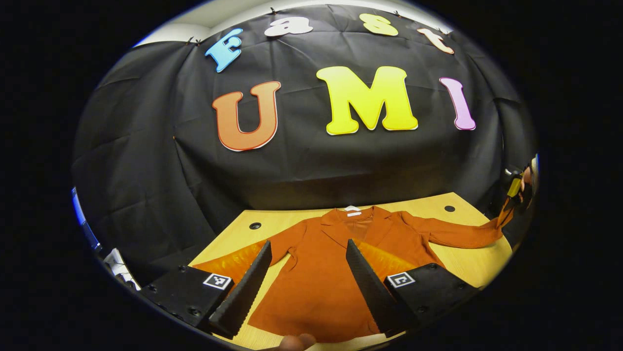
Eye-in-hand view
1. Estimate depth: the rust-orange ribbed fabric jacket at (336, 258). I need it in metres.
roughly 0.365 m
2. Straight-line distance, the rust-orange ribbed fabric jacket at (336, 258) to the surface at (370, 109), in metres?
roughly 0.544 m
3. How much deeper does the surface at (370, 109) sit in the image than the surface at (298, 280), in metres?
roughly 0.177 m
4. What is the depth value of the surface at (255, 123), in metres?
roughly 0.542 m
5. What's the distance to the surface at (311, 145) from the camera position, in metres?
roughly 0.539 m
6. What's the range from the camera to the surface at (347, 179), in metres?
roughly 0.578 m
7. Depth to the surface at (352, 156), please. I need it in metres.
roughly 0.534 m
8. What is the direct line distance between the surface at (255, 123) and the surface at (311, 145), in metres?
roughly 0.239 m
